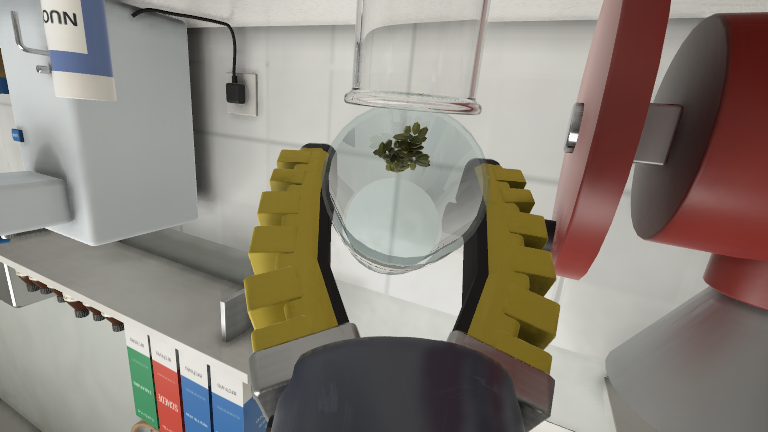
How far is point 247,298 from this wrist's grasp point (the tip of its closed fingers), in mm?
62

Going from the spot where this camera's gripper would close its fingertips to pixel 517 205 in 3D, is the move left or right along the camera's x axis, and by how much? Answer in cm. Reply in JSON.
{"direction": "right", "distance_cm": 3.7}

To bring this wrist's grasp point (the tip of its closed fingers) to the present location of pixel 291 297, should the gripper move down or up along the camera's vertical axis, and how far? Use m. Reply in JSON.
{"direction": "down", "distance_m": 0.024}

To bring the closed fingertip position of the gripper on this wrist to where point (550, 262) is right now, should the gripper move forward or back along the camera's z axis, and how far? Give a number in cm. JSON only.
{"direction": "back", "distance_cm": 3.0}

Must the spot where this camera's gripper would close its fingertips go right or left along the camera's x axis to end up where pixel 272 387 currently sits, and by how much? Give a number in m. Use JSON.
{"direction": "left", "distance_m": 0.026}

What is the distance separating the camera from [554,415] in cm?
61.0

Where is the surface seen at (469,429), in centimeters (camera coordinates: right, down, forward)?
(1.3, 3.2, 5.2)

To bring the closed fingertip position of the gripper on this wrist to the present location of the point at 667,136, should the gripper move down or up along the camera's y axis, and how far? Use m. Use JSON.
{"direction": "up", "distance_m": 0.033}

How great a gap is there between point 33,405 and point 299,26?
2.258 m

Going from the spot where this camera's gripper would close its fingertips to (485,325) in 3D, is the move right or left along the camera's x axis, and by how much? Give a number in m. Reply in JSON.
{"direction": "right", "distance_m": 0.017}

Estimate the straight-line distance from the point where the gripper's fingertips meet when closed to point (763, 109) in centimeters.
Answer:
13.7

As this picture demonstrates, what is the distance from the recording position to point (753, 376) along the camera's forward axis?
0.163 meters

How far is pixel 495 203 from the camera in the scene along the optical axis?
10.8cm

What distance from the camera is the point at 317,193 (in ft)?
0.348

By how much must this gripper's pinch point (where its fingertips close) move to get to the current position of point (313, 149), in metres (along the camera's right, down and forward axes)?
(-0.030, -0.017, -0.001)

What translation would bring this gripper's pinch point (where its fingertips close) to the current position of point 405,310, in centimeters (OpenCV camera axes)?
(3.7, 19.3, 56.9)

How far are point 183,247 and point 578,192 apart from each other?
102.0cm

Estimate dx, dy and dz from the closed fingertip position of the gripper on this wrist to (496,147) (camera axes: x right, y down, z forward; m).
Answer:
(0.173, -0.103, 0.430)

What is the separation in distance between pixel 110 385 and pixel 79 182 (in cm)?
111.3

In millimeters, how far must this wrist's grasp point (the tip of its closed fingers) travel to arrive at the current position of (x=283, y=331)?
63
